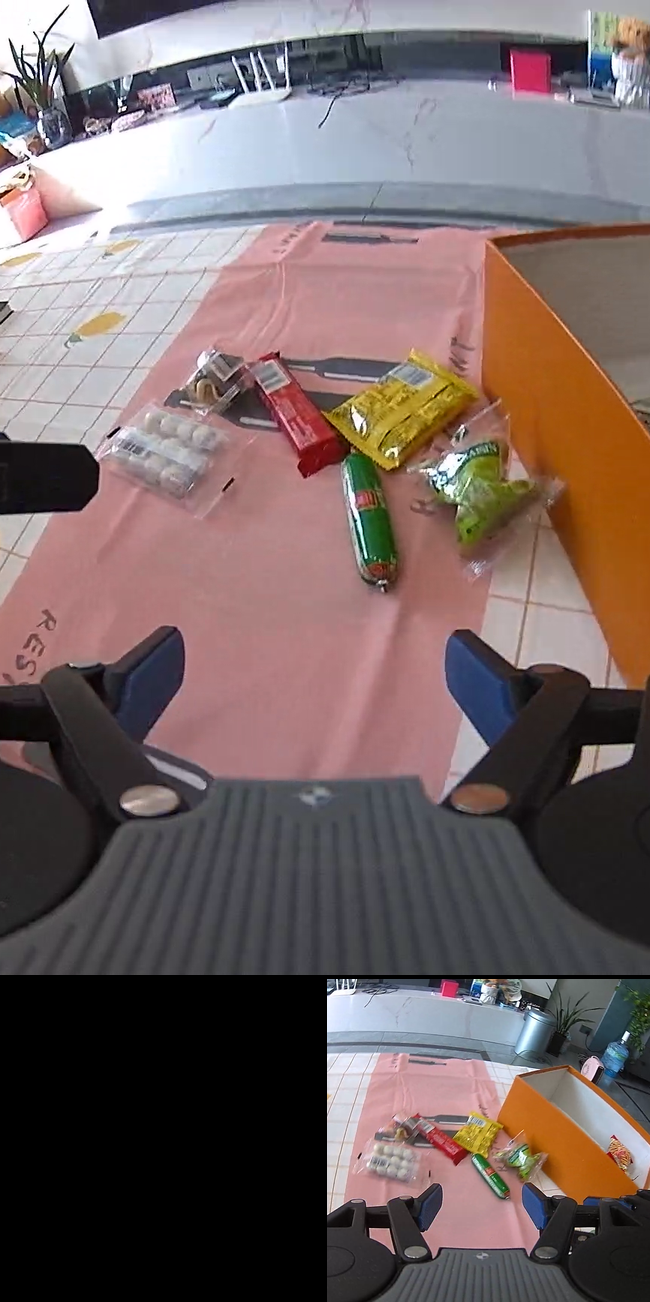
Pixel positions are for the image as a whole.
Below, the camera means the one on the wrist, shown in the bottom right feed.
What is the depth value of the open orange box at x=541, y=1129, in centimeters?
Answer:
around 37.2 cm
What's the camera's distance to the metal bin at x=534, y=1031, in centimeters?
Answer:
around 157.1 cm
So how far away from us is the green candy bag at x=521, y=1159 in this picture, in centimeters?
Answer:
around 35.6 cm
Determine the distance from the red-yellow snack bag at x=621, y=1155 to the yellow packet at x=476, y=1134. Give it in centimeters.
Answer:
around 31.6 cm
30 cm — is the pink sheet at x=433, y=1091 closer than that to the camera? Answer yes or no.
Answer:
no
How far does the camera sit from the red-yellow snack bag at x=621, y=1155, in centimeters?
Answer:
around 42.1 cm
